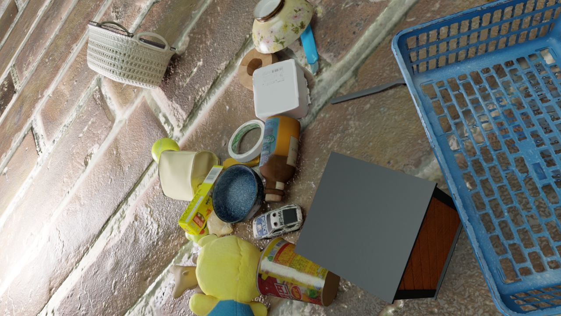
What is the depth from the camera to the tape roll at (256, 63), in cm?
86.9
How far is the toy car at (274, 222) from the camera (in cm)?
73.5
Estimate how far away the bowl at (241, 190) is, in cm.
78.4
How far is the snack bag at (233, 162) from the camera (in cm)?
83.6
